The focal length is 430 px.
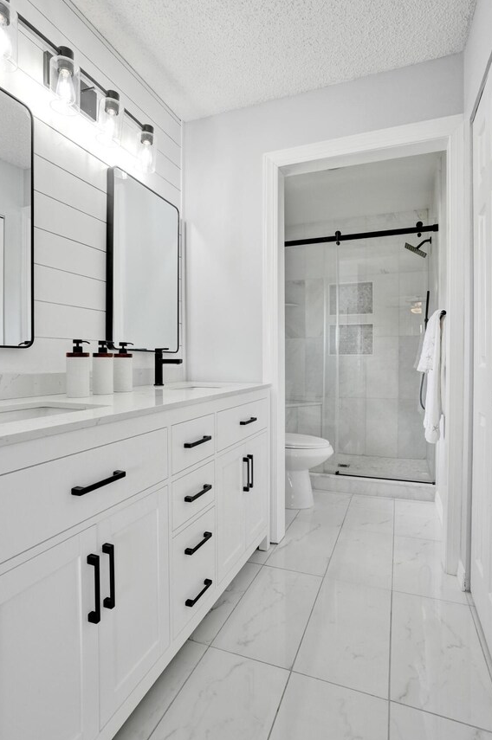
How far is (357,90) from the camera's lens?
2.18m

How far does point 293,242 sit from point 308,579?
2.86 meters

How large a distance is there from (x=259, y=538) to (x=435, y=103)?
2.29m

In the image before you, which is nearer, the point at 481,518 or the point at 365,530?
the point at 481,518

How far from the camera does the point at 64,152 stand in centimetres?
164

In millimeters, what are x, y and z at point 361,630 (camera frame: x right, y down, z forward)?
(432, 976, 1632)

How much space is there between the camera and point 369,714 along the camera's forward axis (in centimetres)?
125

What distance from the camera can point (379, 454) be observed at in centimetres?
389

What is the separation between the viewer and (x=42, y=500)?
2.79ft

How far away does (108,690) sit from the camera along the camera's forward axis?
3.40ft

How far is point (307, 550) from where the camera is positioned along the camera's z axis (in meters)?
2.29

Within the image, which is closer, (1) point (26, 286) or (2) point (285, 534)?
(1) point (26, 286)

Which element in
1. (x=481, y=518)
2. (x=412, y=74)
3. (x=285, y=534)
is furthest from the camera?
(x=285, y=534)

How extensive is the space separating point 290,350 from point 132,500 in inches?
121

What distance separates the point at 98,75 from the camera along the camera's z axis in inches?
72.2

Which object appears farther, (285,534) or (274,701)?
(285,534)

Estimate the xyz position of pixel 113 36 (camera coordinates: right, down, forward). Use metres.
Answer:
(-0.59, -1.49, 1.85)

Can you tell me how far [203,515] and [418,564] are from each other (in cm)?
126

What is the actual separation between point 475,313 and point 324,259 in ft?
7.24

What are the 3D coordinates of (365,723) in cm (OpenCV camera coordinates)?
(33, 99, 122)

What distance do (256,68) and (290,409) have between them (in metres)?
2.73

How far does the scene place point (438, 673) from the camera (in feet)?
4.65

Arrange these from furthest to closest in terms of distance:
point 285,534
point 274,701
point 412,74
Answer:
point 285,534, point 412,74, point 274,701
